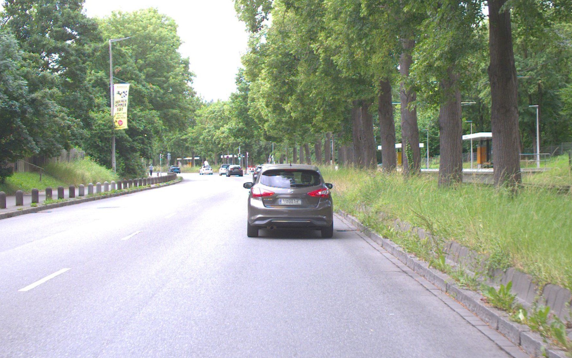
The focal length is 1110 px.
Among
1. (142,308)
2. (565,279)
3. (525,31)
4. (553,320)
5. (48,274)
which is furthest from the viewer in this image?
(525,31)

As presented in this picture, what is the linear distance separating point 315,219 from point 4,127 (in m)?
25.1

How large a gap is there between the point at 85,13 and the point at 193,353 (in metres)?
57.3

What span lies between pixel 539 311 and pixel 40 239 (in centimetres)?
1378

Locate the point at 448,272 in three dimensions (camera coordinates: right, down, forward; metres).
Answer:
(2.08, 1.19, 14.21)

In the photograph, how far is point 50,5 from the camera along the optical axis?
63994 millimetres

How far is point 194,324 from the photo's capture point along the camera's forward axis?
10.5 metres

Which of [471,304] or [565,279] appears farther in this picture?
[471,304]

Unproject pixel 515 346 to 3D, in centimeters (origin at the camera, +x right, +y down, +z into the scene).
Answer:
(195, 141, 945)

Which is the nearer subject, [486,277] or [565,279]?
[565,279]

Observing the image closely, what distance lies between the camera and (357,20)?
28469 mm

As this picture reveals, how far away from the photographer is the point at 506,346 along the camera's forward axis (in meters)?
9.45

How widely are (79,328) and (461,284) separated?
4.75m

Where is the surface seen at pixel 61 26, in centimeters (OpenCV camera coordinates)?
(-1306, -876, 6435)

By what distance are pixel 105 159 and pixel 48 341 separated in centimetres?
6970

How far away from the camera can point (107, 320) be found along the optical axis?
419 inches

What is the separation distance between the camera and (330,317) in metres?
11.1

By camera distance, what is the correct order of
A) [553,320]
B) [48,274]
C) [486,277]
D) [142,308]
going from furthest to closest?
[48,274]
[486,277]
[142,308]
[553,320]

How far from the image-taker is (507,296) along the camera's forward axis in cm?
1085

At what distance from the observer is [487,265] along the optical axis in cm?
1307

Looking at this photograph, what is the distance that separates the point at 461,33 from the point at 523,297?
1041cm

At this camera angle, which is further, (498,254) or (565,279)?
(498,254)

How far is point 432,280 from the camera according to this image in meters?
14.7
